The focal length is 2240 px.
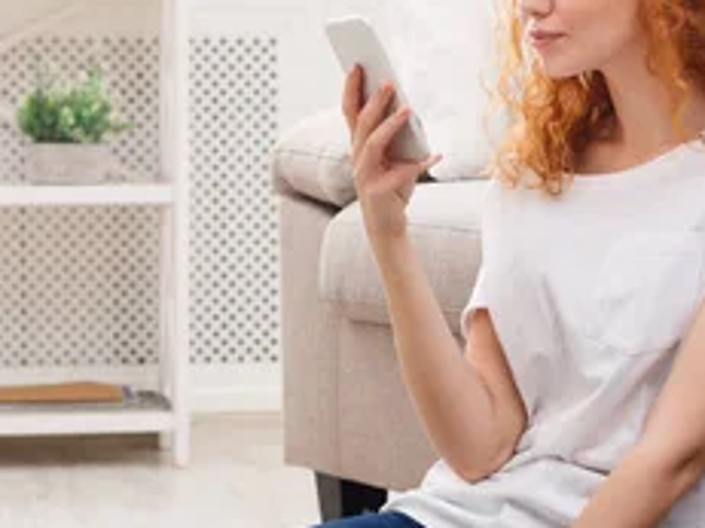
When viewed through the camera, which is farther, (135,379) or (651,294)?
(135,379)

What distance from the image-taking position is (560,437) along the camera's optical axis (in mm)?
1826

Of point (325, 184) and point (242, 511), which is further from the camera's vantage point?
point (242, 511)

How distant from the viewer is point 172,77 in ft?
12.8

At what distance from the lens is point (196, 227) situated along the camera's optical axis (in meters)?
4.35

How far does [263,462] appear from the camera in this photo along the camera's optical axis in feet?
12.6

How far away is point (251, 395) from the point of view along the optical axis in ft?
14.4

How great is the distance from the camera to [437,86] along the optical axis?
2883 millimetres

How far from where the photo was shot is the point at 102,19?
427 centimetres

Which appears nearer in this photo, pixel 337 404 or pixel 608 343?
pixel 608 343

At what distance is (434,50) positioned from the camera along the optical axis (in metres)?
2.90

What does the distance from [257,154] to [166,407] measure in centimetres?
66

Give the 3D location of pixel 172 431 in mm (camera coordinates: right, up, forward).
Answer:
(-312, -291, 3877)

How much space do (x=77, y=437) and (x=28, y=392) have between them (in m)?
0.30

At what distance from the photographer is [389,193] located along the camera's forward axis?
180 cm

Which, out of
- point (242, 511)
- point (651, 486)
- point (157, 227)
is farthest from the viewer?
point (157, 227)

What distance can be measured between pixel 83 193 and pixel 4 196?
136 mm

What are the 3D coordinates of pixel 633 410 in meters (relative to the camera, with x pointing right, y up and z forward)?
(0.23, -0.12, 1.81)

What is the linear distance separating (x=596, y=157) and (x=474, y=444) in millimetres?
267

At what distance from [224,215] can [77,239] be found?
0.95 ft

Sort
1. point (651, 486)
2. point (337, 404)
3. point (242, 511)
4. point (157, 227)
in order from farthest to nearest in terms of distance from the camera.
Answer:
point (157, 227), point (242, 511), point (337, 404), point (651, 486)

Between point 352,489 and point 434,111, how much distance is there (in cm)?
50

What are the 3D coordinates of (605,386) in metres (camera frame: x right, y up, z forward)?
(0.20, -0.10, 1.80)
